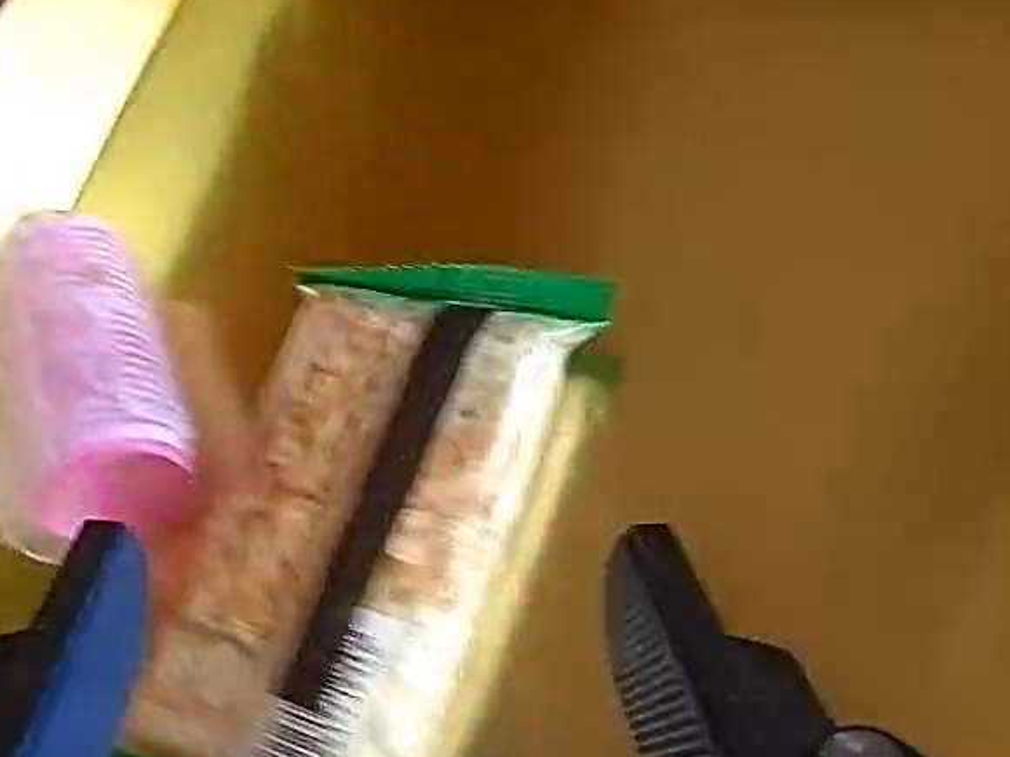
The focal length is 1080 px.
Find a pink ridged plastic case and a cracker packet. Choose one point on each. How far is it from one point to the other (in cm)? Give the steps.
Pink ridged plastic case: pixel (98, 368), depth ≈ 19.4 cm
Cracker packet: pixel (377, 542), depth ≈ 16.8 cm
Difference in the image plane ≈ 5.7 cm
Depth difference = 19.4 − 16.8 = 2.6 cm
Straight-line distance = √(difference in the image plane² + depth difference²) = √(5.7² + 2.6²) = 6.3 cm
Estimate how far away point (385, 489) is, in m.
0.172
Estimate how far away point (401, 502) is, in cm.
17.0
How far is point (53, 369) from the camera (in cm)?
19.6
